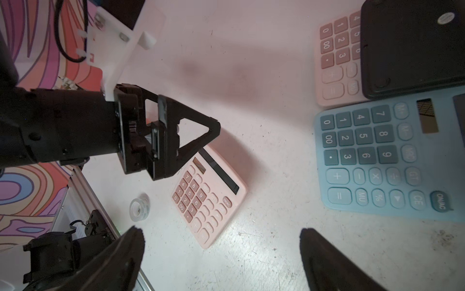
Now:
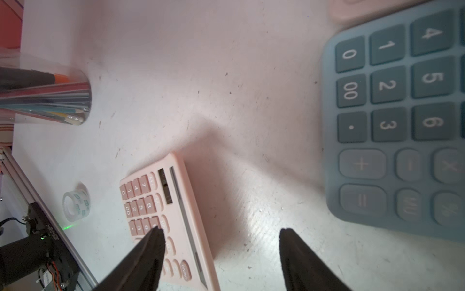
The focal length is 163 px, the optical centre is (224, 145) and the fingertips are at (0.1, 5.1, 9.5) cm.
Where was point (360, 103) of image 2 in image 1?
[334, 145]
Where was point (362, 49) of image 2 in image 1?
[333, 120]
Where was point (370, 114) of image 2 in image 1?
[339, 150]
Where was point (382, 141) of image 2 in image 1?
[346, 164]
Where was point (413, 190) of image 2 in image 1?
[363, 189]
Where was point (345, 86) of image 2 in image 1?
[326, 137]
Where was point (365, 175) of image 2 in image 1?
[339, 182]
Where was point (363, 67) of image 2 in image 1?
[334, 128]
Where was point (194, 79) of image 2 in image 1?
[240, 128]
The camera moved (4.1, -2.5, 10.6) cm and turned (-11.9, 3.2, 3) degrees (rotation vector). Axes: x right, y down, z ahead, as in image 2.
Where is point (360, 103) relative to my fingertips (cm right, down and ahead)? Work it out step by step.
Match in image 1: (334, 145)
Lens distortion: small
Corrected for the turn = (334, 145) rotated by (11.9, -3.2, -3) degrees = (323, 106)
Parallax in x = 323 - 360 = -37 px
Pixels from centre = 323 - 224 = 99 px
Depth = (focal length * move right - pixels from centre * move ahead) / parallax = (163 * 4.1 - 99 * 10.6) / (-37) = (668.3 - 1049.4) / (-37) = -381.1 / (-37) = 10.3 cm
Right of the camera: about 8.6 cm
Down from the camera: about -2.5 cm
From the fingertips = (right, down, depth) - fingertips = (8.6, -2.5, 10.3) - (0.1, 5.1, 9.5) = (8.5, -7.6, 0.8) cm
Would closing now pinch that exact spot? no
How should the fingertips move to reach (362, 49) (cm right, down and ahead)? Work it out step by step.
Match in image 1: (333, 120)
Lens distortion: small
Corrected for the turn = (333, 120) rotated by (11.9, -3.2, -3) degrees = (324, 80)
Parallax in x = 324 - 362 = -38 px
Pixels from centre = 324 - 224 = 100 px
Depth = (focal length * move right - pixels from centre * move ahead) / parallax = (163 * 4.1 - 100 * 10.6) / (-38) = (668.3 - 1060) / (-38) = -391.7 / (-38) = 10.3 cm
Right of the camera: about 8.8 cm
Down from the camera: about -5.6 cm
From the fingertips = (right, down, depth) - fingertips = (8.8, -5.6, 10.3) - (0.1, 5.1, 9.5) = (8.7, -10.7, 0.8) cm
Would closing now pinch that exact spot? no
